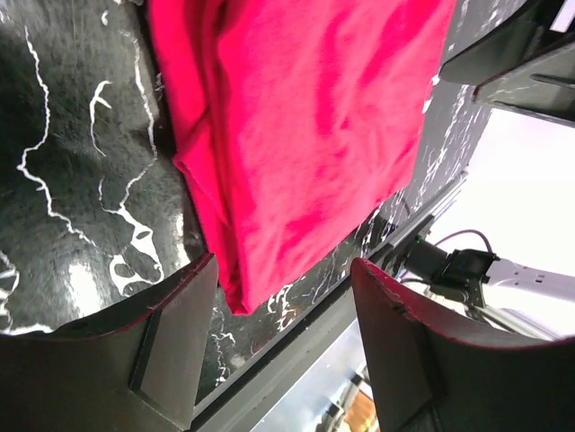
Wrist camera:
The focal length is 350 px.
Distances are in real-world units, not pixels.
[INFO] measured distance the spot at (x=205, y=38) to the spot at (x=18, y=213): 8.9 cm.
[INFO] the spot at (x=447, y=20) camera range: 22.1 cm.
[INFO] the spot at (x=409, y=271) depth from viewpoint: 62.1 cm.
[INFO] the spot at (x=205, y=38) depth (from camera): 12.3 cm.
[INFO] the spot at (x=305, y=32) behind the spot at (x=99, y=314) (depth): 6.2 cm.
